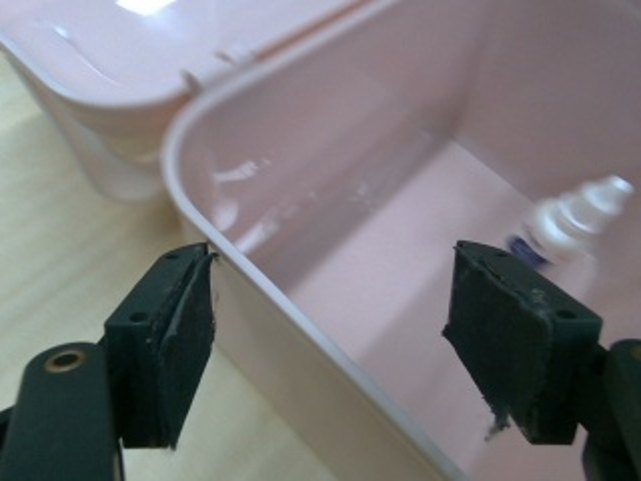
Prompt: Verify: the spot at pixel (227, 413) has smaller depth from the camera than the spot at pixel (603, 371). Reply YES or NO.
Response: NO.

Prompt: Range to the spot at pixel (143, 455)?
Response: Around 18.1 centimeters.

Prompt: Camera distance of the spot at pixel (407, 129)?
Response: Around 28.4 centimeters.

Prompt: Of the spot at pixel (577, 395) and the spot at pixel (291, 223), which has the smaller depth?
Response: The spot at pixel (577, 395).

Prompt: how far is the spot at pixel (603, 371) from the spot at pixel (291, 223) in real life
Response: Around 18.8 centimeters.

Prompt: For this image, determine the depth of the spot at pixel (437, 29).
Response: Around 21.7 centimeters.

